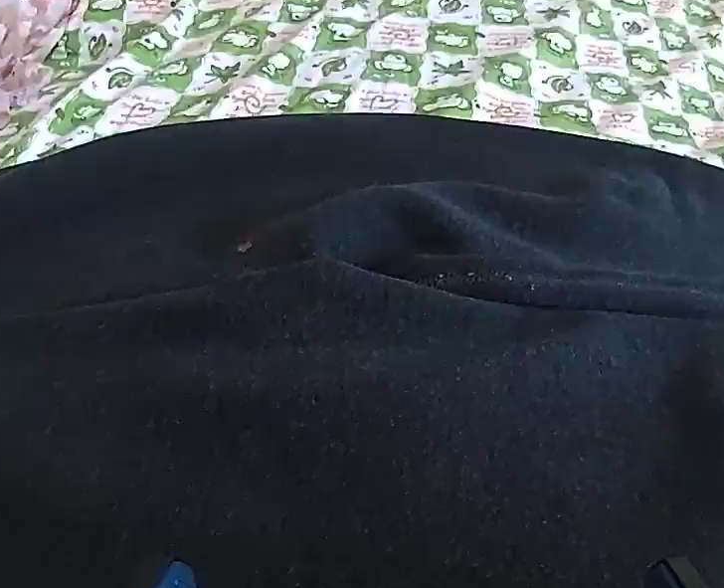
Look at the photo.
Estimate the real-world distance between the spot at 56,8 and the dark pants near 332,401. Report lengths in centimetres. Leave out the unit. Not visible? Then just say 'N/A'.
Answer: 48.0
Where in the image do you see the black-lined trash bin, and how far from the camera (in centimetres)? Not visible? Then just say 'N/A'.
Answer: N/A
